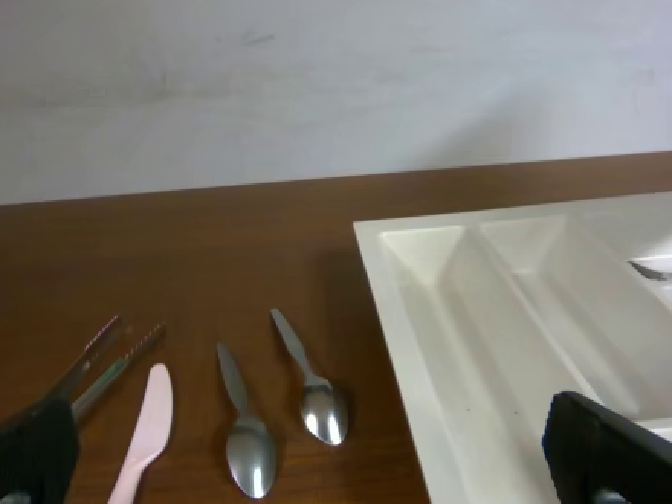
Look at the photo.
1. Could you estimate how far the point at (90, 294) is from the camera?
Close to 430mm.
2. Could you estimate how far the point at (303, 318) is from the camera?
Close to 388mm.
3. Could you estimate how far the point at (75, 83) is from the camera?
Close to 538mm.
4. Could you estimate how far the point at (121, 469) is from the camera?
Close to 280mm.
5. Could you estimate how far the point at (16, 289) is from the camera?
Close to 442mm.
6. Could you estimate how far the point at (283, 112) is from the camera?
Close to 575mm.
